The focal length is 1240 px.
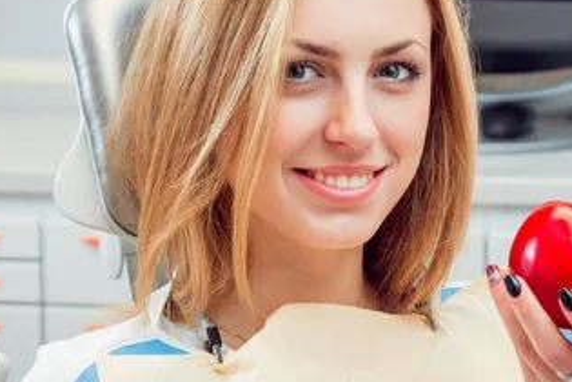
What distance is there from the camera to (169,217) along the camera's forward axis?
1.05 m

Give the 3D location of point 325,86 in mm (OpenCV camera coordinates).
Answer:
(31, -82, 981)

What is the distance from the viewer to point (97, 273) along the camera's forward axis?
2.23 m

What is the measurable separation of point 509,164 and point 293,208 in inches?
49.3

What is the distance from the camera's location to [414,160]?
102cm

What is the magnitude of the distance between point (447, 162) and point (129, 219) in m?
0.32

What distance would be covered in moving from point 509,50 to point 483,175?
1.12 ft

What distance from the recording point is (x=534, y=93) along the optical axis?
2.35 metres

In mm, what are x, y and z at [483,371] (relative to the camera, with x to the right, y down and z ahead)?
(176, 161, 1103)

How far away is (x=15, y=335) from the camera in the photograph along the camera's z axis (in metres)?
2.28

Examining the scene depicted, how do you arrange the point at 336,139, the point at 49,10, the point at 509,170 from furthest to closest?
the point at 49,10 → the point at 509,170 → the point at 336,139

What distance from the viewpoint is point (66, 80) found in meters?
2.75

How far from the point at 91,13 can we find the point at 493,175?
0.98 metres

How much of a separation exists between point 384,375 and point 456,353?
0.28 feet

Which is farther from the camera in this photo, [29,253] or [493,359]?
[29,253]

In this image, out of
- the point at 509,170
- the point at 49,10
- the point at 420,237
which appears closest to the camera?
the point at 420,237

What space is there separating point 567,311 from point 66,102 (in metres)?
2.04

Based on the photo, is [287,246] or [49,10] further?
[49,10]

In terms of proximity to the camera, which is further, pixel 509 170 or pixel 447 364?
pixel 509 170

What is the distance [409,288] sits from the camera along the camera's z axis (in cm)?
116

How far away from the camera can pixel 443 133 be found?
44.8 inches

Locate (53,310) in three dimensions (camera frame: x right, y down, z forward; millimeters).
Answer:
(-412, 211, 2260)

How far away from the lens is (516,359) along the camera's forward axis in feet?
3.74
